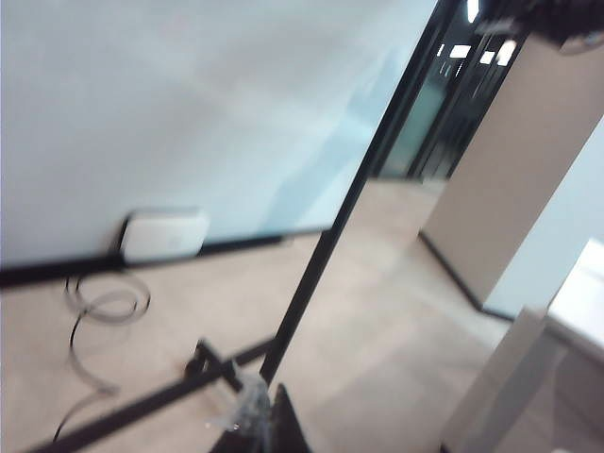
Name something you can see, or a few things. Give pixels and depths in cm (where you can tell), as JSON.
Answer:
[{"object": "small white rounded-rectangle eraser", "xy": [165, 233], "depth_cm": 58.6}, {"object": "whiteboard", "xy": [190, 114], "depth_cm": 54.9}, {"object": "looped cable", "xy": [98, 312]}]

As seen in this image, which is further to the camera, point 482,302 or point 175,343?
point 482,302

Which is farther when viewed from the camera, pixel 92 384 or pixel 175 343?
pixel 175 343

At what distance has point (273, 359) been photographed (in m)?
1.172

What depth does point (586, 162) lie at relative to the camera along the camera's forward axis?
2.231 m

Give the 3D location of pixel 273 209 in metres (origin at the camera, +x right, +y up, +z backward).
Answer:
(-0.069, 0.035, -0.802)

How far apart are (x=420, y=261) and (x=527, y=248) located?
869 millimetres

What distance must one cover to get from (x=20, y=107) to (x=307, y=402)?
1.291 m

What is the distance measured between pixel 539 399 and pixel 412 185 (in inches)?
180.09

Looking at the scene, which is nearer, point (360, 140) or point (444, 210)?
point (360, 140)

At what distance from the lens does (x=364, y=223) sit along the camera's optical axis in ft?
11.545

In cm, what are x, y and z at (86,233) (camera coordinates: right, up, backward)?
(-27.4, -0.7, -52.8)

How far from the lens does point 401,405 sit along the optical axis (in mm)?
1631

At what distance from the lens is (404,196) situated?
4.991 metres

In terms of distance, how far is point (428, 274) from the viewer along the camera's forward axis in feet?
9.941

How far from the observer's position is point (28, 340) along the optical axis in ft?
4.061

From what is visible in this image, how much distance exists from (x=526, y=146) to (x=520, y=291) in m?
0.877

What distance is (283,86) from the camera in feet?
2.133
